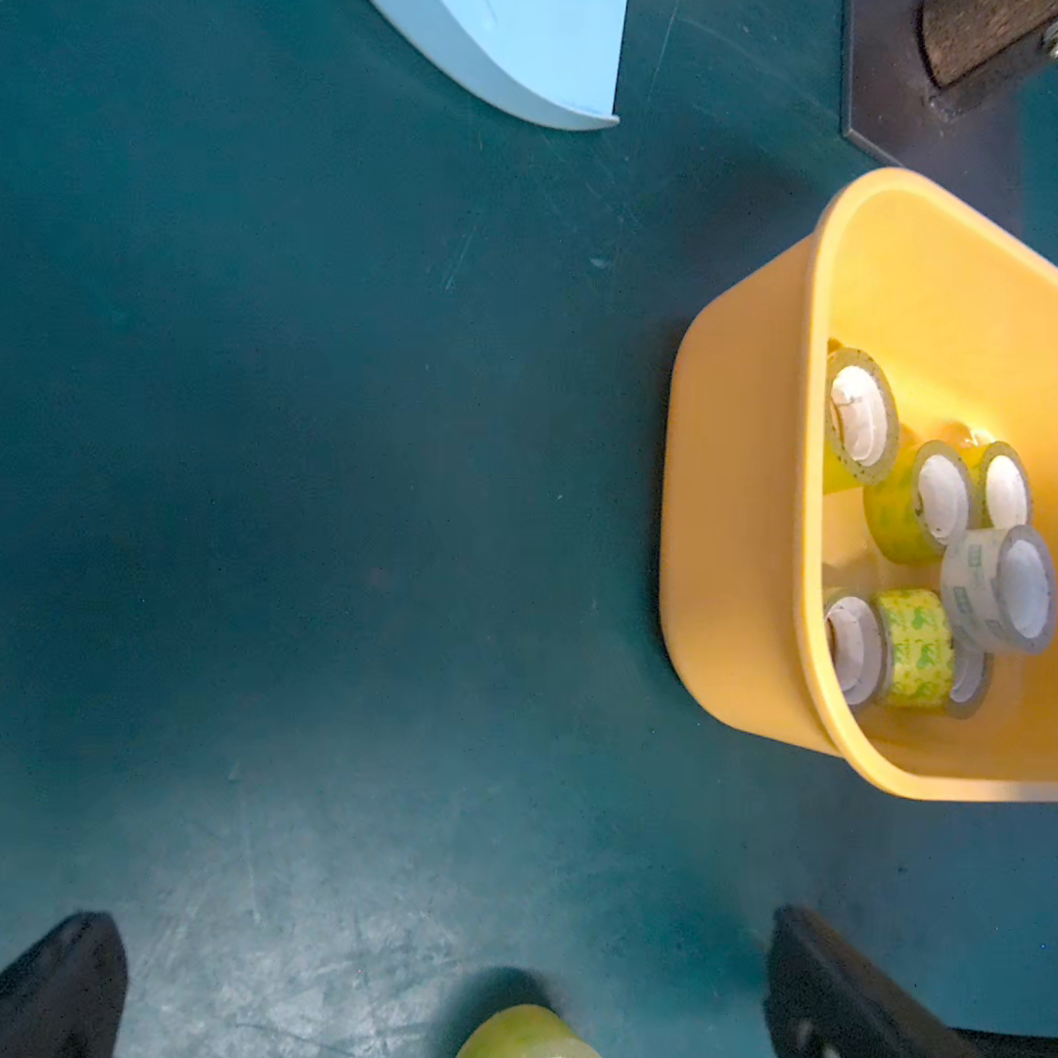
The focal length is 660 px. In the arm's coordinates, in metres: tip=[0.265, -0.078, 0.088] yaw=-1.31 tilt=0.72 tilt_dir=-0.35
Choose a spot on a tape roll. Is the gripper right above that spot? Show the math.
Tape roll: at (995, 573)
Going straight down, the gripper lands at: (310, 786)
Gap right in the image ≈ 0.237 m
Gap up in the image ≈ 0.053 m
Image right, in the arm's axes = (cos(yaw), sin(yaw)) = (cos(-1.31), sin(-1.31)) = (0.258, -0.966)
Image up, in the arm's axes = (-sin(yaw), cos(yaw)) = (0.966, 0.258)
Move = gap right * image right + gap up * image up = 0.237 * (0.258, -0.966) + 0.053 * (0.966, 0.258) = (0.112, -0.215) m
New position = tip + move = (0.265, -0.078) + (0.112, -0.215) = (0.377, -0.293) m
Distance to move = sqrt(0.112^2 + (-0.215)^2) = 0.242 m
Lined up (within 0.02 m)? 0.242 >= 0.02, so no
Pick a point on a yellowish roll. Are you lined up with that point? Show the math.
Yellowish roll: at (910, 609)
Going straight down, the gripper lands at: (310, 786)
Gap right in the image ≈ 0.193 m
Gap up in the image ≈ 0.041 m
Image right, in the arm's axes = (cos(yaw), sin(yaw)) = (cos(-1.31), sin(-1.31)) = (0.258, -0.966)
Image up, in the arm's axes = (-sin(yaw), cos(yaw)) = (0.966, 0.258)
Move = gap right * image right + gap up * image up = 0.193 * (0.258, -0.966) + 0.041 * (0.966, 0.258) = (0.089, -0.176) m
New position = tip + move = (0.265, -0.078) + (0.089, -0.176) = (0.354, -0.254) m
Distance to move = sqrt(0.089^2 + (-0.176)^2) = 0.197 m
Lined up (within 0.02 m)? 0.197 >= 0.02, so no
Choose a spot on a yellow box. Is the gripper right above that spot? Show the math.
Yellow box: at (1001, 347)
Going straight down, the gripper lands at: (310, 786)
Gap right in the image ≈ 0.255 m
Gap up in the image ≈ 0.134 m
Image right, in the arm's axes = (cos(yaw), sin(yaw)) = (cos(-1.31), sin(-1.31)) = (0.258, -0.966)
Image up, in the arm's axes = (-sin(yaw), cos(yaw)) = (0.966, 0.258)
Move = gap right * image right + gap up * image up = 0.255 * (0.258, -0.966) + 0.134 * (0.966, 0.258) = (0.195, -0.212) m
New position = tip + move = (0.265, -0.078) + (0.195, -0.212) = (0.460, -0.290) m
Distance to move = sqrt(0.195^2 + (-0.212)^2) = 0.288 m
Lined up (within 0.02 m)? 0.288 >= 0.02, so no
